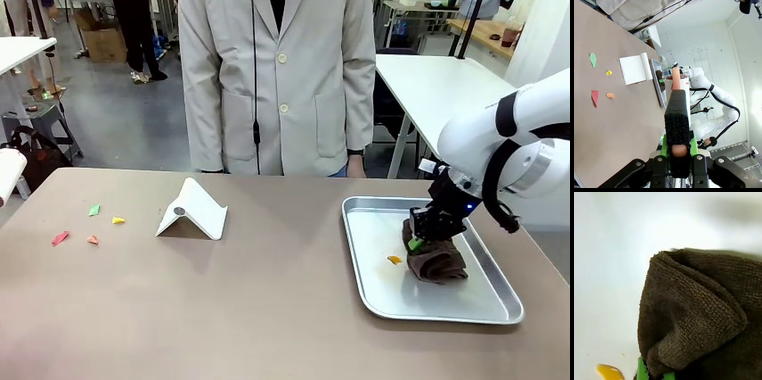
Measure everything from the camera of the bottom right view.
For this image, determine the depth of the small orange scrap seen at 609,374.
19.3cm
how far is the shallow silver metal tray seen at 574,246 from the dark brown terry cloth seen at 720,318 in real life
13.5cm
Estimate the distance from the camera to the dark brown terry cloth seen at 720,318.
10.7cm
